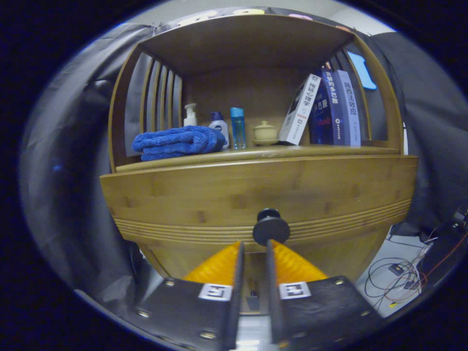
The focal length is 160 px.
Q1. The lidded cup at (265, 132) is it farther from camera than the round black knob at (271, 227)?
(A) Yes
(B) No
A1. (A) Yes

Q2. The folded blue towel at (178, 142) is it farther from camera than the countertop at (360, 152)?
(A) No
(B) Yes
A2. (B) Yes

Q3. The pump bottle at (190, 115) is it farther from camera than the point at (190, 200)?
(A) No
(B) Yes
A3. (B) Yes

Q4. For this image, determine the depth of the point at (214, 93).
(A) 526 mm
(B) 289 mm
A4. (A) 526 mm

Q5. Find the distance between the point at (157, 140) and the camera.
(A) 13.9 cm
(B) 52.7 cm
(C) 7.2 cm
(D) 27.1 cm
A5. (D) 27.1 cm

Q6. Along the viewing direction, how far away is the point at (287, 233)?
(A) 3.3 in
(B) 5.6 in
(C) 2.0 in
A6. (B) 5.6 in

